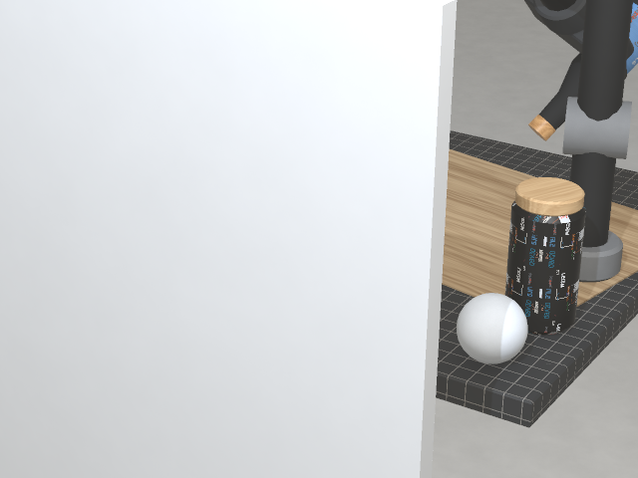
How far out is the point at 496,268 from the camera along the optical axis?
156.2 cm

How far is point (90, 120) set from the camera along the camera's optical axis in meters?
1.162

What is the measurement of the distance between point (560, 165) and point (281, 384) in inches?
31.23

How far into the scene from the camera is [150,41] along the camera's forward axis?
1099 millimetres

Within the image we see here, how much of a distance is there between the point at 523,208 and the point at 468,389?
0.593 feet

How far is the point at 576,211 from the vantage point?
137.9 cm

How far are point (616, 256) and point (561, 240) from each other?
17.3 cm

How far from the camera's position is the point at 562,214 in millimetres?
1371

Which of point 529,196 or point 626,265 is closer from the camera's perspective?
point 529,196

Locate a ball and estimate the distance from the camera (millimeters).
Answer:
(491, 328), 1339 millimeters

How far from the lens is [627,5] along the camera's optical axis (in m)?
1.414

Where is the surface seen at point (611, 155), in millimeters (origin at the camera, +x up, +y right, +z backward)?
(85, 298, -1487)

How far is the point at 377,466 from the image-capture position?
1.126m

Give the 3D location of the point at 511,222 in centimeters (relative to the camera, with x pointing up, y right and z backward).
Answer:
(1.6, 18.6, -140.4)

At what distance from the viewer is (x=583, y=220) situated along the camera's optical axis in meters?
1.391

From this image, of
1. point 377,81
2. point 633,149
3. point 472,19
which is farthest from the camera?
point 472,19

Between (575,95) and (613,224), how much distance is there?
18.6 centimetres

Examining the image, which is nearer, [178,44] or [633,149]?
[178,44]
